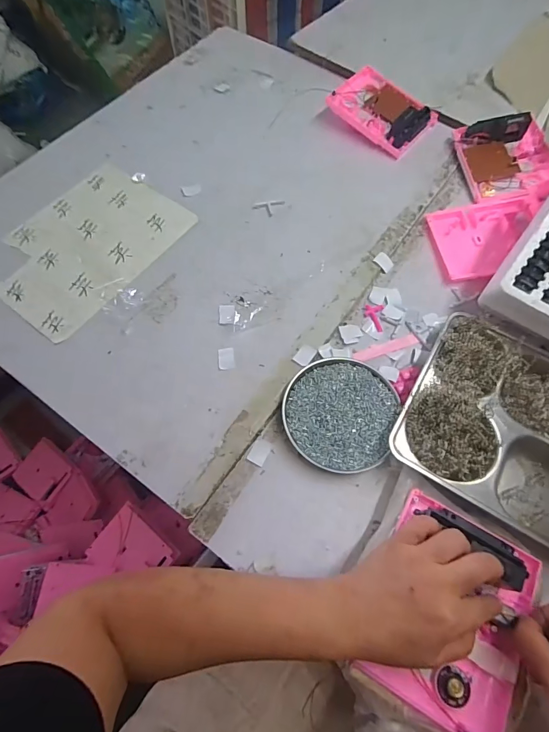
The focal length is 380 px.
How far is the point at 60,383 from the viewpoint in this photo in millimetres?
453

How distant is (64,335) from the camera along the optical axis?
0.503m

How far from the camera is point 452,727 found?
30.9cm

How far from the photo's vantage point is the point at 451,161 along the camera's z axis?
637mm

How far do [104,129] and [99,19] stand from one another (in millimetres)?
1317

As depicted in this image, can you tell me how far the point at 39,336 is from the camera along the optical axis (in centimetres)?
49.4

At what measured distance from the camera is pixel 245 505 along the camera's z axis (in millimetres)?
416

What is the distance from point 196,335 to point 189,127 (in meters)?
0.433

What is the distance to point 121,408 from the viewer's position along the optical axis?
1.477ft

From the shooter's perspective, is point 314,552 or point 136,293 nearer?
point 314,552

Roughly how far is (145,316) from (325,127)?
484 millimetres

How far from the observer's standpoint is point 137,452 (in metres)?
0.434

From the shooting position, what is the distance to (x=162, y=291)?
52.5cm

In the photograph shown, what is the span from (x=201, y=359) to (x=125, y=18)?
182.6 centimetres

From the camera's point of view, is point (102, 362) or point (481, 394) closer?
point (481, 394)

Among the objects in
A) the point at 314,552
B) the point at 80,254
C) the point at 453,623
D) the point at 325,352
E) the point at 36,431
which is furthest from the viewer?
the point at 36,431

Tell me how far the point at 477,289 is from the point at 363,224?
0.191 metres

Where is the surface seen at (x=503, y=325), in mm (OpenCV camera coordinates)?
(314, -55, 519)

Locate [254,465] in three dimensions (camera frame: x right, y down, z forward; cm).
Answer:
(-2.3, 11.4, 43.2)

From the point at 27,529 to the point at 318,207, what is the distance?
105.7 cm

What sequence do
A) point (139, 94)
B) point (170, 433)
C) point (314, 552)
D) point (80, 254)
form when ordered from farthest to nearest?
point (139, 94), point (80, 254), point (170, 433), point (314, 552)

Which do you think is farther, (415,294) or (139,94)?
(139,94)

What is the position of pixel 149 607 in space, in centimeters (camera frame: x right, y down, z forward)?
(-10.2, 19.6, 30.7)
